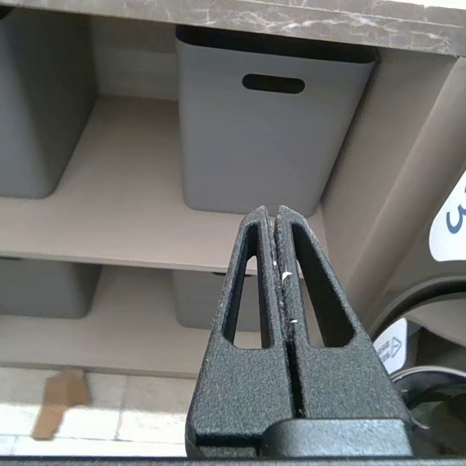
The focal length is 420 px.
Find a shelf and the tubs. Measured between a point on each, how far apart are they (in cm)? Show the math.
Shelf: pixel (81, 213), depth ≈ 70.7 cm
Tubs: pixel (268, 130), depth ≈ 58.6 cm
Offset across the image ≈ 32.7 cm
Depth offset = 70.7 − 58.6 = 12.1 cm
Straight-line distance = √(offset across the image² + depth offset²) = √(32.7² + 12.1²) = 34.9 cm
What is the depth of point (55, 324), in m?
0.999
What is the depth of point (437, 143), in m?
0.414
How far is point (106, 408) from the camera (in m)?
0.929
